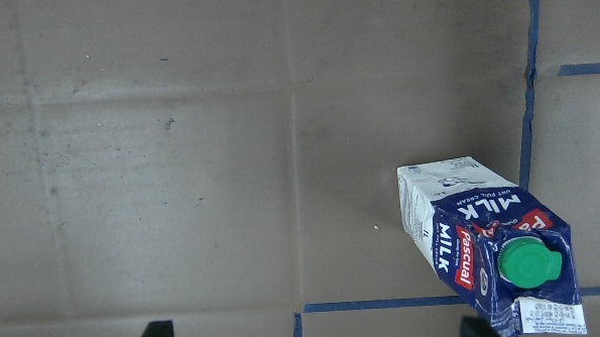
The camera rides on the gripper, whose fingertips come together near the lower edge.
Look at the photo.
left or right from the gripper to the green cap at (526, 264): right
fingers to the green cap at (526, 264) forward along the approach axis (centimetres): 13.0
